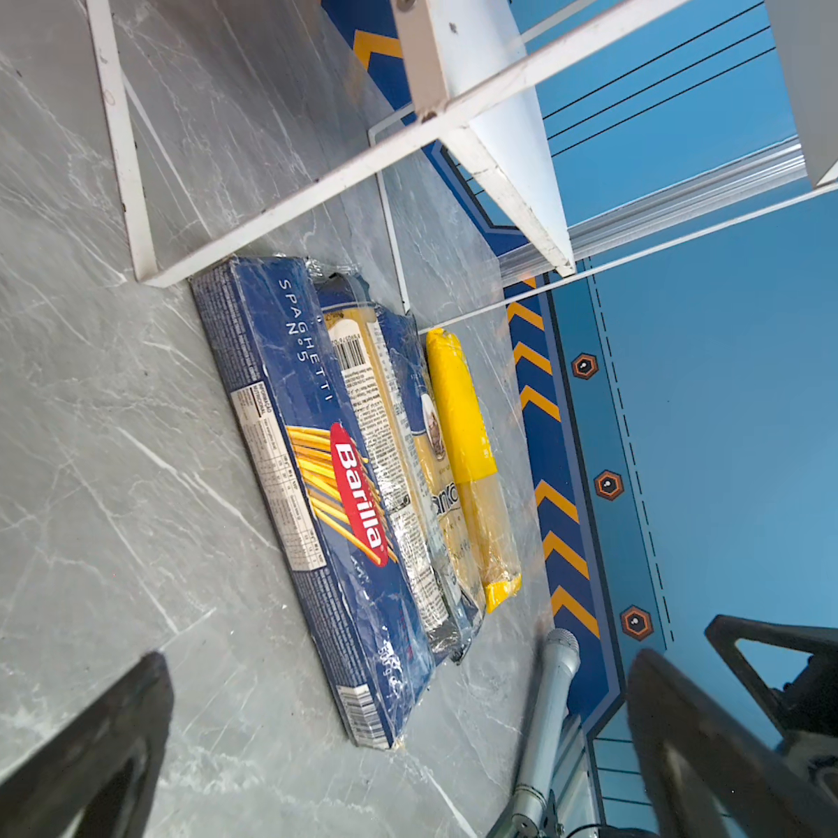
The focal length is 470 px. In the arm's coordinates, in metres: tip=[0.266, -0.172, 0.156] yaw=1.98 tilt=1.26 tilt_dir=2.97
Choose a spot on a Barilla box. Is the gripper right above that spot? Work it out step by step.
Barilla box: at (258, 304)
Where the gripper would land: (28, 676)
Error right in the image ≈ 0.041 m
Error up in the image ≈ 0.159 m
Image right, in the arm's axes = (cos(yaw), sin(yaw)) = (cos(1.98), sin(1.98)) = (-0.398, 0.917)
Image up, in the arm's axes = (-sin(yaw), cos(yaw)) = (-0.917, -0.398)
Move = error right * image right + error up * image up = 0.041 * (-0.398, 0.917) + 0.159 * (-0.917, -0.398) = (-0.162, -0.026) m
New position = tip + move = (0.266, -0.172) + (-0.162, -0.026) = (0.104, -0.198) m
Length of the move = sqrt((-0.162)^2 + (-0.026)^2) = 0.164 m
Lined up (within 0.02 m)? 0.164 >= 0.02, so no
